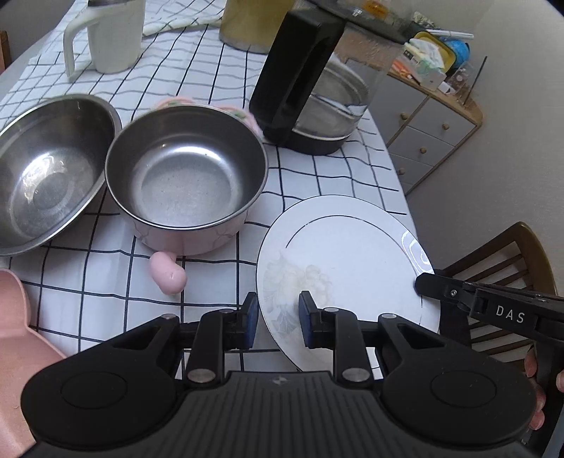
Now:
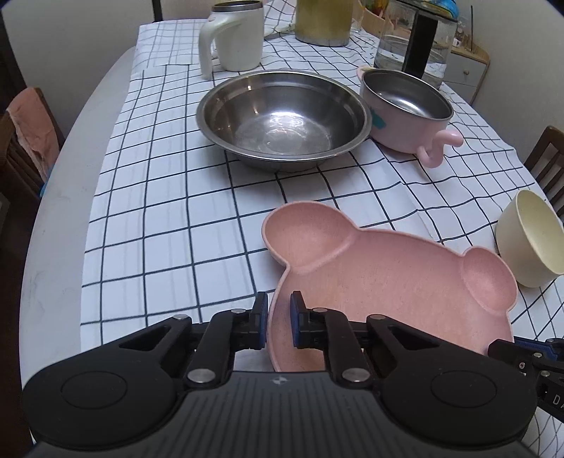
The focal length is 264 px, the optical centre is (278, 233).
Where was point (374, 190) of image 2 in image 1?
[83, 292]
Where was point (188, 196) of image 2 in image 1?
out of view
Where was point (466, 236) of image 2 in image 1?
hidden
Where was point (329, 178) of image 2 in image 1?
[51, 258]
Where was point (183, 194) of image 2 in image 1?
out of view
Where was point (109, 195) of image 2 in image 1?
out of view
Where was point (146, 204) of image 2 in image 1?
out of view
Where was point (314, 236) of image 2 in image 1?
out of view
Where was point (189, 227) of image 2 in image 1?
out of view
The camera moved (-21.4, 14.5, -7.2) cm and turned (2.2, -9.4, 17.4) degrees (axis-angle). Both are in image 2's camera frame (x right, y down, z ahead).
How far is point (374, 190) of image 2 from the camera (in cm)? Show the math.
Match in image 1: (83, 292)
Lens distortion: too large to triangulate
Estimated depth ≈ 26.6 cm
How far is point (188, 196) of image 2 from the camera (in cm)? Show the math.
Match in image 1: out of view, so can't triangulate
Estimated depth ≈ 25.8 cm
